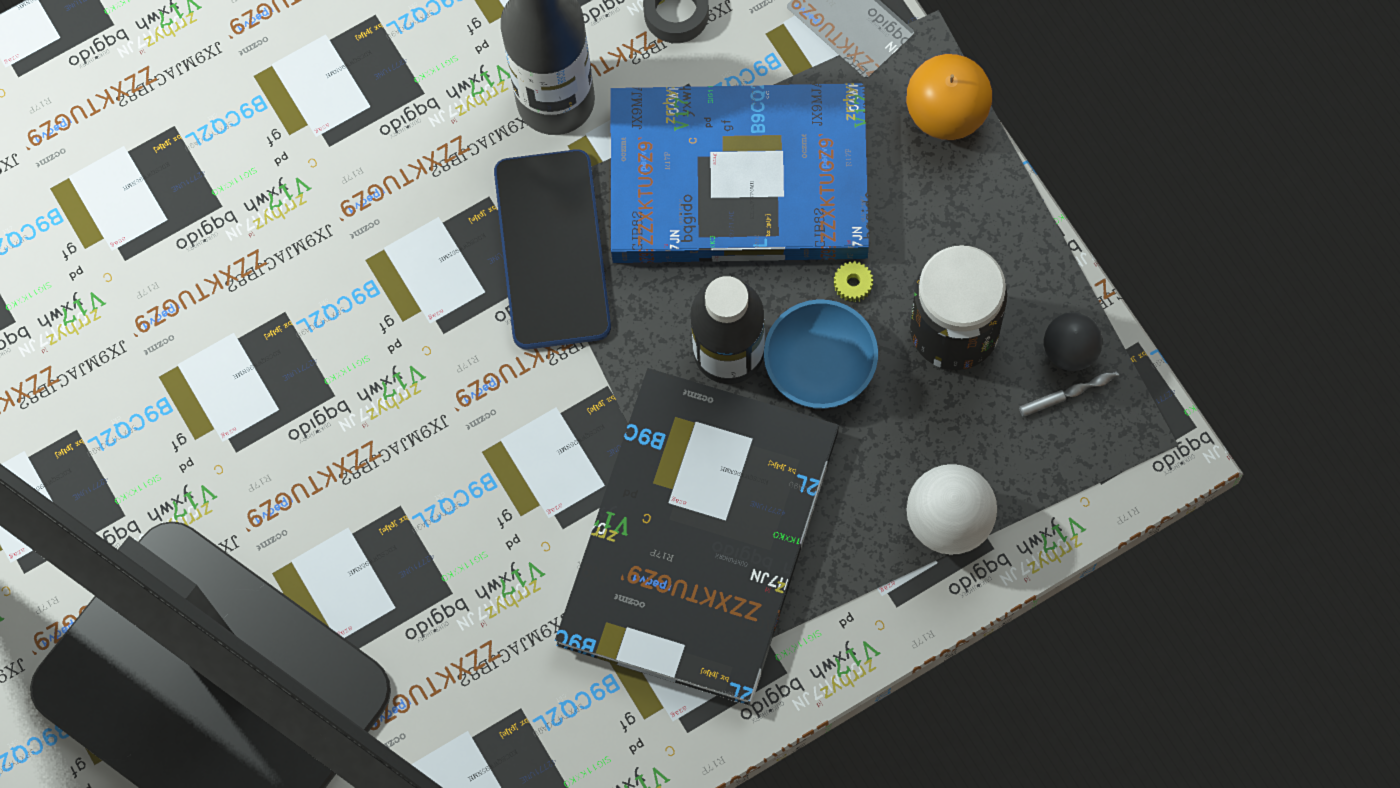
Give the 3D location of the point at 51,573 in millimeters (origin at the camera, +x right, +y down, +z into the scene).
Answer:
(-470, 130, 2180)

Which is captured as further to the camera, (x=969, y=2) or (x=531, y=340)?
(x=969, y=2)

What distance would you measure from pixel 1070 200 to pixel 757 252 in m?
0.975

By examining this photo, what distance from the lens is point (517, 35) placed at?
213.0cm

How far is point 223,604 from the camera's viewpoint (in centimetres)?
216.0

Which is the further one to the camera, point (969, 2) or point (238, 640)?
point (969, 2)

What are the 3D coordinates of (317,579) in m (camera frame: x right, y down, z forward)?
(-0.276, 0.134, 2.174)

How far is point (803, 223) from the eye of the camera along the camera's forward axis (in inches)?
87.37

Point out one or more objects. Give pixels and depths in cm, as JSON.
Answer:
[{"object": "ball", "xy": [1073, 341], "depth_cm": 217.0}, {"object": "card", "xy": [855, 29], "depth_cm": 229.3}]

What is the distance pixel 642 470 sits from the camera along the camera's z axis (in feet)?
7.132

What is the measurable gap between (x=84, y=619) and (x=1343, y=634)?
4.468ft

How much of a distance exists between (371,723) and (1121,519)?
557 millimetres

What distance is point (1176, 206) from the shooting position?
10.255ft

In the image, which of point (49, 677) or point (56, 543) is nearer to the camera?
point (56, 543)

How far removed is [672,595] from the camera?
2145mm

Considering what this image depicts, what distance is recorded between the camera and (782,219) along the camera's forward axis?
222.1 cm

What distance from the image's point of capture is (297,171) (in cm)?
227.0

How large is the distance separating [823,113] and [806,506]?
0.302 meters
